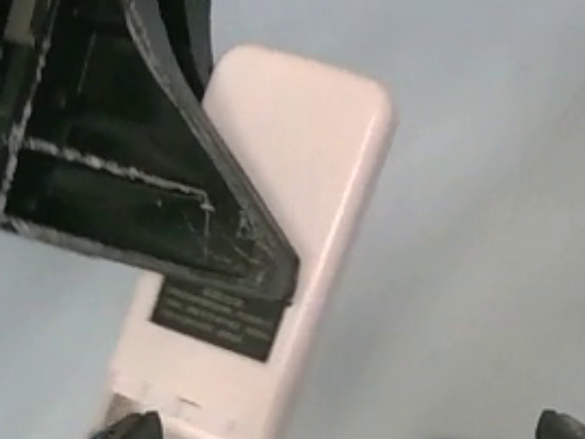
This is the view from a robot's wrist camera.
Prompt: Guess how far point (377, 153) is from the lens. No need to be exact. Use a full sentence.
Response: The camera depth at point (377, 153) is 23 cm.

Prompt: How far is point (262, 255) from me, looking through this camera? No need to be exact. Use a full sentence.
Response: The distance between the camera and point (262, 255) comes out to 22 cm.

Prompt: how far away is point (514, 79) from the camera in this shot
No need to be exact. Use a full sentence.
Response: The distance from the camera to point (514, 79) is 59 cm.

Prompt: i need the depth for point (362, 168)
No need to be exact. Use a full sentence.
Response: Along the camera's viewing axis, point (362, 168) is 23 cm out.

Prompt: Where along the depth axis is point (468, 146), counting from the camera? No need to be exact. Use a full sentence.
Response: The estimated depth of point (468, 146) from the camera is 57 cm.

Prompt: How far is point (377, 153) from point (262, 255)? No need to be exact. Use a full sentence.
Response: The vector from point (377, 153) to point (262, 255) has a length of 4 cm.

